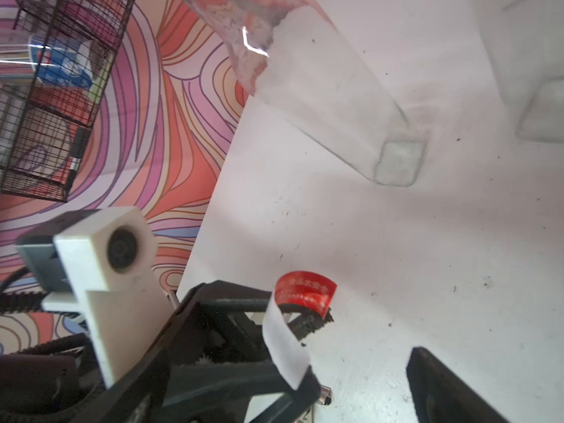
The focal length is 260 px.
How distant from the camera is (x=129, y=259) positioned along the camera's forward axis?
13.1 centimetres

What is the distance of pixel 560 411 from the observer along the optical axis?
0.153 m

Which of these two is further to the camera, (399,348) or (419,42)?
(419,42)

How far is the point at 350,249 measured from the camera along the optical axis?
30.4 cm

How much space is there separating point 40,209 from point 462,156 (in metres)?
0.679

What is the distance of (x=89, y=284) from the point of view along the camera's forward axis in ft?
0.387

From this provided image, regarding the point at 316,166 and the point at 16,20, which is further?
the point at 16,20

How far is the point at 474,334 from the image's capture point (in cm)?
19.5

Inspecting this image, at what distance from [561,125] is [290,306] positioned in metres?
0.240

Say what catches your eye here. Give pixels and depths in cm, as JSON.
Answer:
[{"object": "peeled label", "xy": [304, 291], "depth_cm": 14.8}]

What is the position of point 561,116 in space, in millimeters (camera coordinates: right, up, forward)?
(215, 68, 192)

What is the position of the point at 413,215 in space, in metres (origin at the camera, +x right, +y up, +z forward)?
(0.134, -0.004, 0.258)

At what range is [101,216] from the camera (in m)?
0.129

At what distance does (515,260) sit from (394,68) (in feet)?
0.820

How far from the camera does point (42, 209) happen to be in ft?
1.638

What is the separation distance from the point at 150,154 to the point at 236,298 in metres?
0.540

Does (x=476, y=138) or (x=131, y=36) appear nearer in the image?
(x=476, y=138)

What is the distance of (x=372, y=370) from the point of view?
24.6 centimetres
